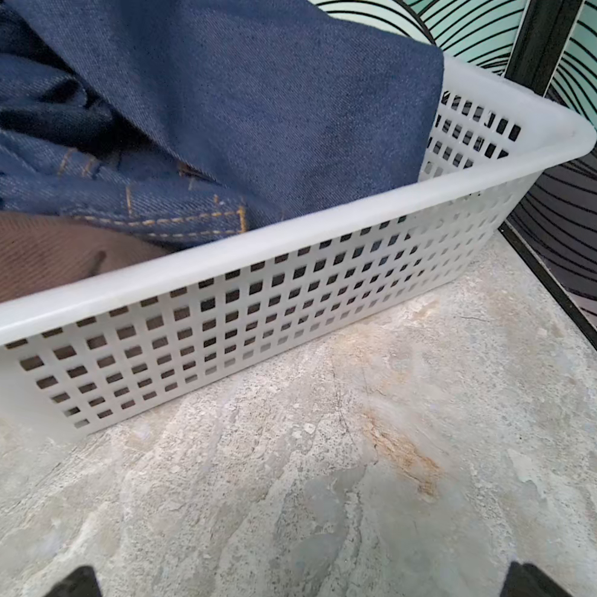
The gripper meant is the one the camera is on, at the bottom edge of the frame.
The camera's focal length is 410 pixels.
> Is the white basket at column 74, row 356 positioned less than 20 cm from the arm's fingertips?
yep
